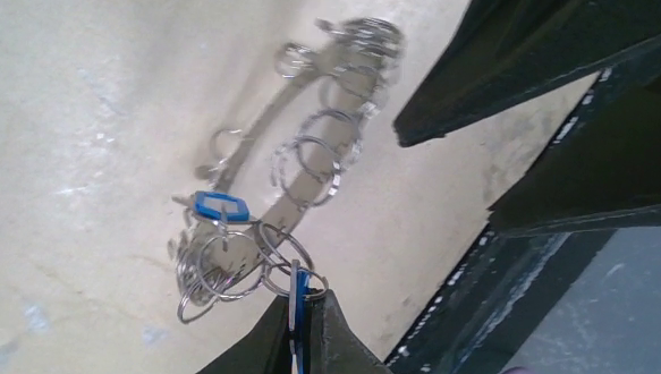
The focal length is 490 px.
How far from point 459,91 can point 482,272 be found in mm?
299

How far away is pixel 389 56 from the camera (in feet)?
0.982

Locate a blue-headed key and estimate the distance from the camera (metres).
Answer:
(299,280), 0.128 metres

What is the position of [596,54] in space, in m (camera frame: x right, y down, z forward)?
(0.049, -0.024, 0.090)

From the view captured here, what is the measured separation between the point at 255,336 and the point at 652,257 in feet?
1.491

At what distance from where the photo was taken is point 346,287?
354mm

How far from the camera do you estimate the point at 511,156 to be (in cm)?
35.5

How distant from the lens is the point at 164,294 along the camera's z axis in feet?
1.028

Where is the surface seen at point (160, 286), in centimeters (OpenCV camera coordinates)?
(-10.9, 6.4, 31.0)

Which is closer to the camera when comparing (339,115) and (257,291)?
(339,115)

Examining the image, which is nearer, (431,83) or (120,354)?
(431,83)

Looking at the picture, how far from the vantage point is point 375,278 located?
14.13 inches

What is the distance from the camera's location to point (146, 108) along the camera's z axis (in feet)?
0.884

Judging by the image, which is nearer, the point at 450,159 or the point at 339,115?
the point at 339,115

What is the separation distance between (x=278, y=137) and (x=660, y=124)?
20.9cm

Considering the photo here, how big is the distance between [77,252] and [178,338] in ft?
0.295

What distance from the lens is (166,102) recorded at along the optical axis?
0.889 ft

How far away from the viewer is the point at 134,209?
0.287m
